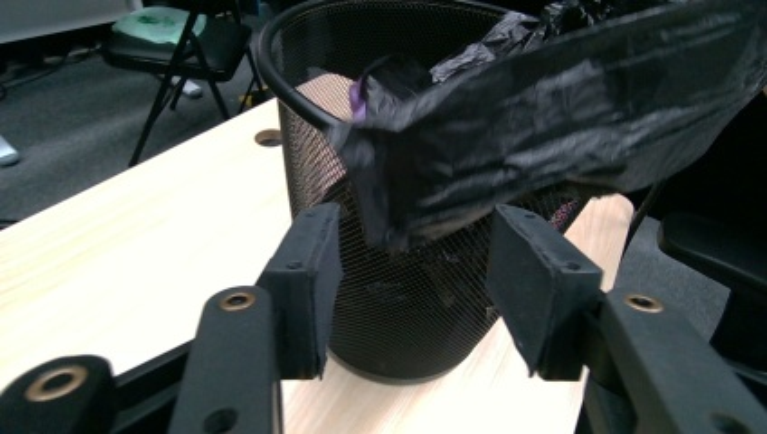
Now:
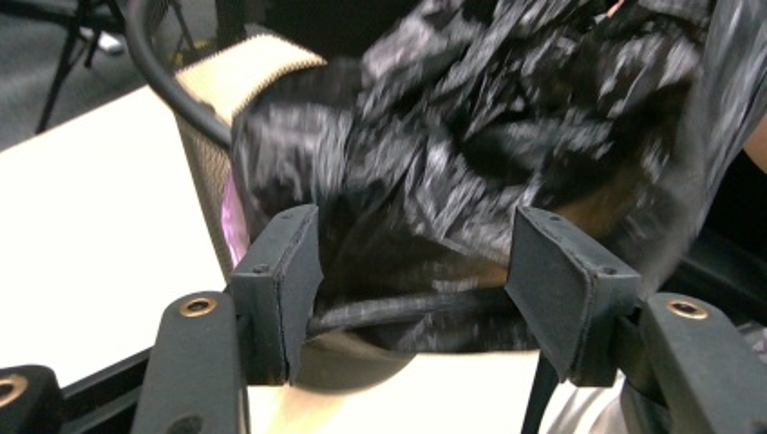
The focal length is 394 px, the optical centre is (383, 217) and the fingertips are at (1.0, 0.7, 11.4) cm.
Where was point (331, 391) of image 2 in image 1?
[390, 380]
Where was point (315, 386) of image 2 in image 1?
[374, 373]
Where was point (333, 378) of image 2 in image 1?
[391, 366]
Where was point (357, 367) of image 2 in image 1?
[413, 360]
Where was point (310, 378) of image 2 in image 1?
[369, 364]
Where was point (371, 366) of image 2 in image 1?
[428, 356]
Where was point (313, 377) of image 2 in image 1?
[371, 363]
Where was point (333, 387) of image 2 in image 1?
[391, 376]
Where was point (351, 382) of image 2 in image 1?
[408, 372]
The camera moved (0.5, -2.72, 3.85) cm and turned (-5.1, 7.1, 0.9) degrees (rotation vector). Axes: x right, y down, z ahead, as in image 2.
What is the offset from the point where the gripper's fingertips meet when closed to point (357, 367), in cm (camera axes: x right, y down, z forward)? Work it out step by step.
Match in image 1: (413, 360)
Lens distortion: small
Corrected for the turn = (413, 360) rotated by (5.1, -7.1, -0.9) degrees = (366, 321)
Shift in y = 321 − 367 = -46 px
Pixels from centre = 321 − 217 = 104 px
Depth = (focal length × move down − pixels from centre × move ahead) / shift = (394 × (-2.72) − 104 × 3.85) / (-46) = (-1071.68 − 400.4) / (-46) = -1472.08 / (-46) = 32.0 cm
Right of the camera = (x − centre x) × depth / focal length = (357 − 383) × 32.0 / 394 = -2.1 cm
Down from the camera = (y − centre y) × depth / focal length = (367 − 217) × 32.0 / 394 = 12.2 cm
Offset = (right, down, depth) − fingertips = (-2.1, 12.2, 32.0) − (1.0, 0.7, 11.4) = (-3.1, 11.5, 20.6) cm
If I closed now, would that point be between the fingertips? no
